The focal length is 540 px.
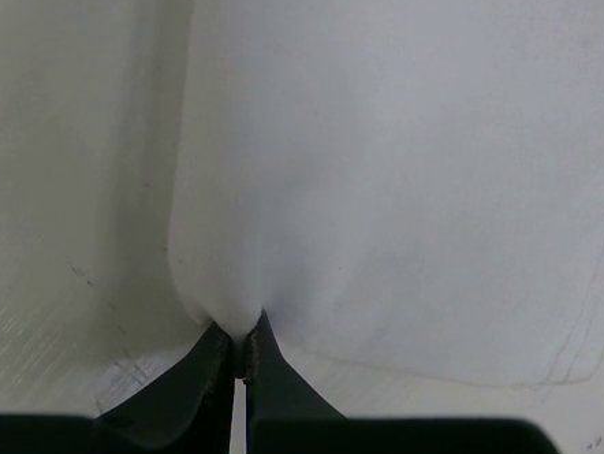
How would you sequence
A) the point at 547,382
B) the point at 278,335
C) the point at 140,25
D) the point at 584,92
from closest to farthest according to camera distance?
the point at 140,25 → the point at 278,335 → the point at 584,92 → the point at 547,382

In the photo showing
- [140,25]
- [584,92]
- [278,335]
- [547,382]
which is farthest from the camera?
[547,382]

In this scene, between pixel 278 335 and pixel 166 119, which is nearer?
pixel 166 119

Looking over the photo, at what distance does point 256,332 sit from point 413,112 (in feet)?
0.24

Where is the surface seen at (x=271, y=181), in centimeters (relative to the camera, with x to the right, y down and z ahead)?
(-0.8, -1.1, 13.6)

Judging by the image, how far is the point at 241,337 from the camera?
0.12 meters

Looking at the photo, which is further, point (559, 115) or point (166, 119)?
point (559, 115)

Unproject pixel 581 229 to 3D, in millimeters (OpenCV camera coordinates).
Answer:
(94, 1, 188)

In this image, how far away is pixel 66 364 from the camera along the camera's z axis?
0.428 feet

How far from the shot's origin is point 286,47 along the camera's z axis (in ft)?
0.42

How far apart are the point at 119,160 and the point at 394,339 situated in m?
0.10

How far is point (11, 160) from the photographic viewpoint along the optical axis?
114mm

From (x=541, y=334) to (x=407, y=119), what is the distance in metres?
0.10

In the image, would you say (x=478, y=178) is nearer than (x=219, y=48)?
No

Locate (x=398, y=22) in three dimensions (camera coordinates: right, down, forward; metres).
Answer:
(0.024, -0.050, 0.137)

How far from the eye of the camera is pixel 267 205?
13.7cm

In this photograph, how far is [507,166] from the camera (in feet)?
0.54

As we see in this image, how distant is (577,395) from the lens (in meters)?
0.22

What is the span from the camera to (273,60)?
0.13m

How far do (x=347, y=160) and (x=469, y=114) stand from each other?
0.04 meters

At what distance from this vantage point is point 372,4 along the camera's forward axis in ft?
0.44

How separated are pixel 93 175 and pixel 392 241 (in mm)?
84

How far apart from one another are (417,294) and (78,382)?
0.332ft
